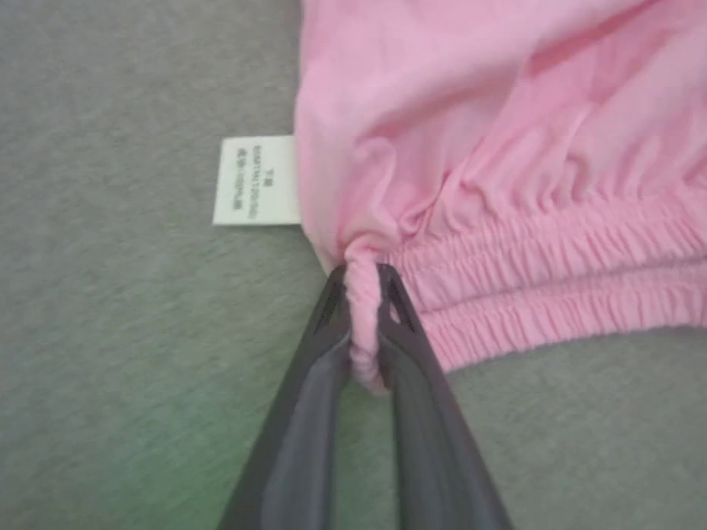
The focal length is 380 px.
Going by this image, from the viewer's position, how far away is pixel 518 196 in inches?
4.10

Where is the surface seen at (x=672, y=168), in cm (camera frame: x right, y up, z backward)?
(9.5, 2.9, -10.8)

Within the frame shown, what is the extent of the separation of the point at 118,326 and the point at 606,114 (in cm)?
15.0

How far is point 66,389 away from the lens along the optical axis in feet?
0.31

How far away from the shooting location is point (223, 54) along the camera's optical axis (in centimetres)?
11.0

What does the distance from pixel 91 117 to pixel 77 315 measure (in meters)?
0.06

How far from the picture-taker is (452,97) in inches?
4.01

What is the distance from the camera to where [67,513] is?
9.2 cm

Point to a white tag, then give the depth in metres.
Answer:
[258, 181], 0.103 metres

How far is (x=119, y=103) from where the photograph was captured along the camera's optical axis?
0.351 ft

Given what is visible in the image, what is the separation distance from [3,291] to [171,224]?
4.9cm

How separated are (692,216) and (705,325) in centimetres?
3.2

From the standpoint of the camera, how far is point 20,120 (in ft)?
0.35

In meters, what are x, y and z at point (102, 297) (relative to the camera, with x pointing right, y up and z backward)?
(-0.068, -0.009, -0.098)

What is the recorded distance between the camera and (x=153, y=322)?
9.8cm
